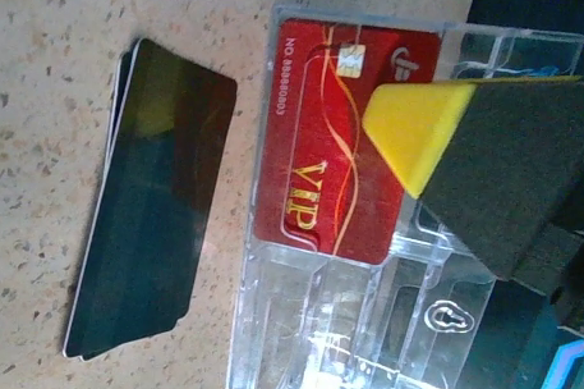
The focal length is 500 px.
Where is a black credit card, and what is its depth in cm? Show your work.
Position in the image: (152, 195)
Opposite edges: (124, 344), (183, 58)
Size in pixels = √((183 - 124)² + (344 - 58)²) = 292 px
True size ≈ 8.8 cm
Depth = focal length × true size / size in pixels = 500 × 8.8 / 292 = 15.1 cm
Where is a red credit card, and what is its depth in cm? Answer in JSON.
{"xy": [338, 150], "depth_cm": 17.5}
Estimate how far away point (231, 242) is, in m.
0.20
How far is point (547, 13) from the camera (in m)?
0.53
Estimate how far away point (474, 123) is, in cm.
13.7
